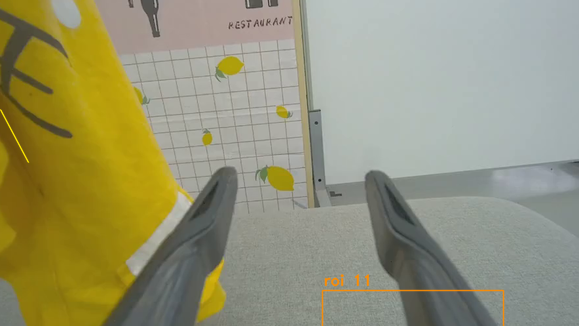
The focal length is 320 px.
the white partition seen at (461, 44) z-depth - 40 inches
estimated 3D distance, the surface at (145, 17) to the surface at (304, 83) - 18 inches
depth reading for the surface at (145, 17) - 32 inches
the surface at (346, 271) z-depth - 14 inches
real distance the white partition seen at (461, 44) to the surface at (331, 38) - 17 inches
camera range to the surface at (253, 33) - 33 inches
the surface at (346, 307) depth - 12 inches
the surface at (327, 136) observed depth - 44 inches
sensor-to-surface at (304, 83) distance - 35 inches
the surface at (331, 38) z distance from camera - 39 inches
